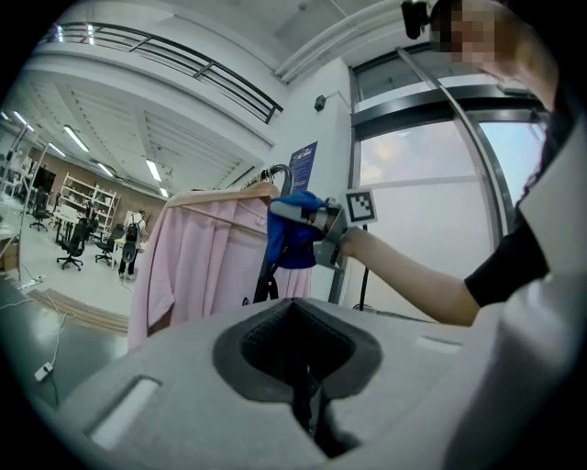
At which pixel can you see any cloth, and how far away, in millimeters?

(293, 241), 262 millimetres

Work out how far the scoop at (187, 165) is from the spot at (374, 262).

can't see any scoop

